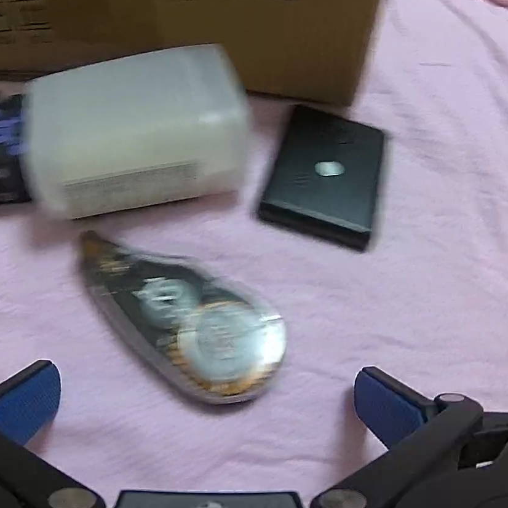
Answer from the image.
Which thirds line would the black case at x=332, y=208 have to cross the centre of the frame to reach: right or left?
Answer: left
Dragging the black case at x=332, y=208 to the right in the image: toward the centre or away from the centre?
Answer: away from the centre
